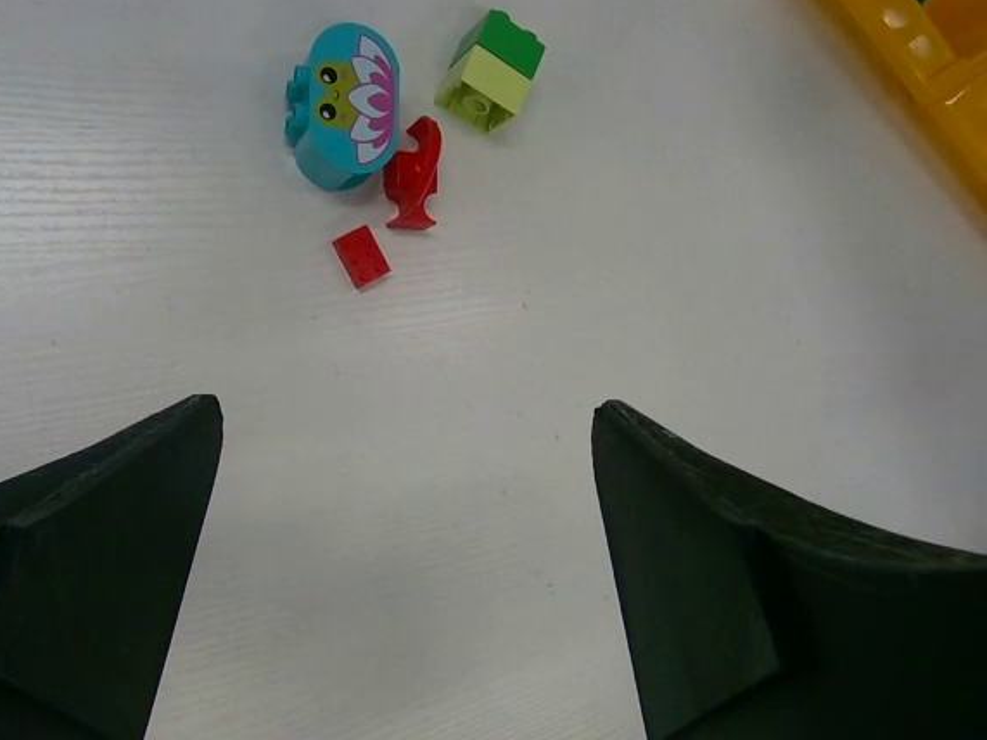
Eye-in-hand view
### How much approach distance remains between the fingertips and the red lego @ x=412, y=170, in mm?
around 164 millimeters

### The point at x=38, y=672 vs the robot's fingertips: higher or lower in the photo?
lower

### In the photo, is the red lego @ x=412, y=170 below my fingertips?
no

